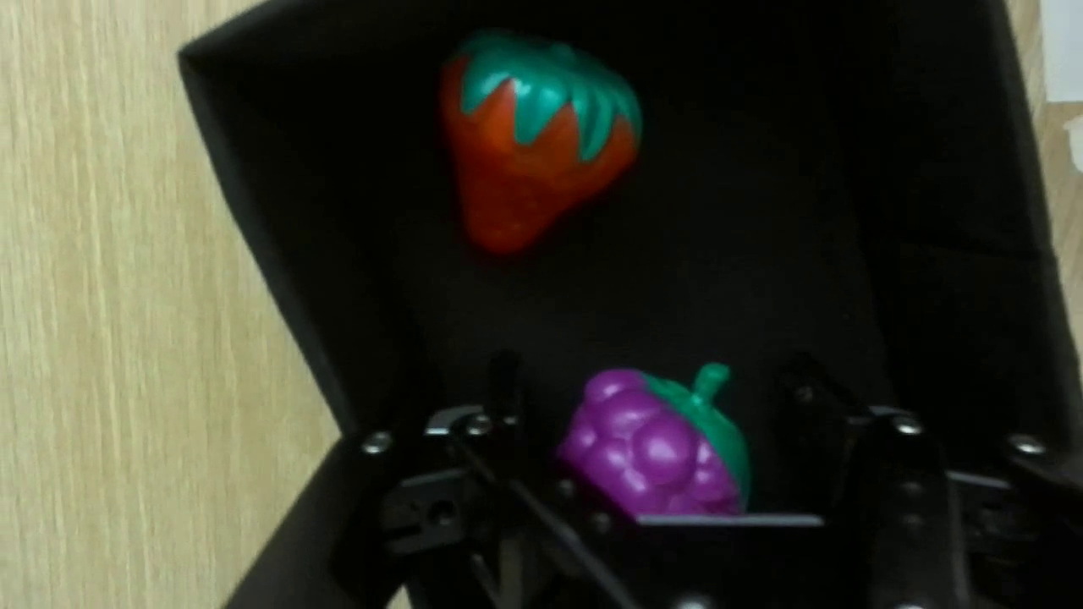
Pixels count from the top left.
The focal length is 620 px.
In a list sorted by increasing x-coordinate, would an object exactly at the image centre come after or before the black box at column 296, row 228?
Options: after | before
Answer:
after
Would turning the camera right reduce the error in centring the black box at column 296, row 228?
Options: no | yes
Answer:
no
